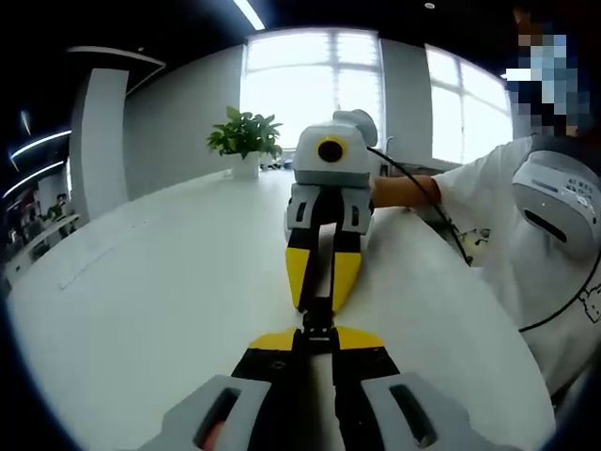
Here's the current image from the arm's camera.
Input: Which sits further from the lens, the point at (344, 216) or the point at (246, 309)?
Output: The point at (344, 216)
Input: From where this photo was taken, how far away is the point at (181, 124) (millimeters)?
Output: 1940 mm
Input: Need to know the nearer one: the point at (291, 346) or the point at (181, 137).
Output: The point at (291, 346)
